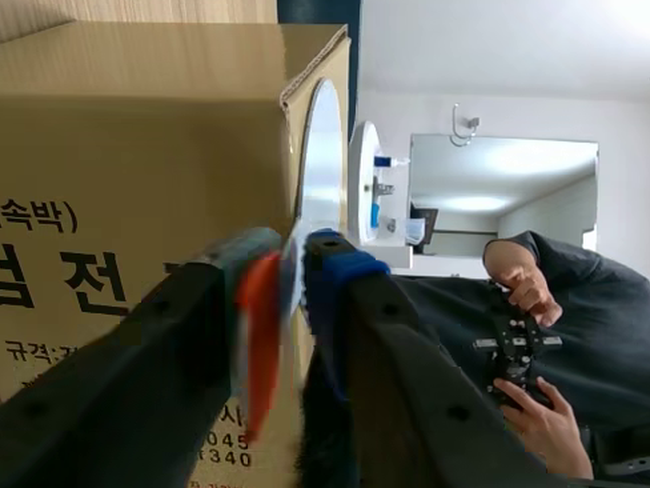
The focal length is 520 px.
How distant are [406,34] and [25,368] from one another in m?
2.191

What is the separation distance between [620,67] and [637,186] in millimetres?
608

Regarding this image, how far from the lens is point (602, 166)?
2500 millimetres

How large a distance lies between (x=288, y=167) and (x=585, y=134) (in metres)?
2.782

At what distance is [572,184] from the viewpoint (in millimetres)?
2706

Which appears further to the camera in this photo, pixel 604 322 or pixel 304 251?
pixel 604 322

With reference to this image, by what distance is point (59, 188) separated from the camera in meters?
0.124

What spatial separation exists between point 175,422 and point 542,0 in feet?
6.777

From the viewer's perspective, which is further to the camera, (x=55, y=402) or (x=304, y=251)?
(x=304, y=251)

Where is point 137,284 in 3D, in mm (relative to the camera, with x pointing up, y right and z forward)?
(-10, -48, 134)

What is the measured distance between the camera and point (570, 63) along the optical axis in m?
2.198

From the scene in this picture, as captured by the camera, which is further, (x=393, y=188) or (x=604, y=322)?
(x=393, y=188)

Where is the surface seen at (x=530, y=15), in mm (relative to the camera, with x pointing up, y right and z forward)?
(843, 758, 1871)

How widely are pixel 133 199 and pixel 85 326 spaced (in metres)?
0.046

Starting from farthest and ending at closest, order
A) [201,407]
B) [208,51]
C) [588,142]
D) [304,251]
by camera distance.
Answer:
[588,142] → [208,51] → [304,251] → [201,407]

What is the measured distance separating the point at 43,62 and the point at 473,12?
2037mm

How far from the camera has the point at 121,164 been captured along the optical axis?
11.8 centimetres

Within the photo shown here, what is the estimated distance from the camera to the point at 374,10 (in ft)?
6.432

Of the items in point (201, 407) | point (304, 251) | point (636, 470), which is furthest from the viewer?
point (636, 470)

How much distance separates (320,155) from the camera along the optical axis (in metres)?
0.138

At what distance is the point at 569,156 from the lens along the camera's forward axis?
2593 mm

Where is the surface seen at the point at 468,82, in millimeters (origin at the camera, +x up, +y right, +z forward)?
(784, 693, 2485)

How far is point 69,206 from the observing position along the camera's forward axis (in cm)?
12.6
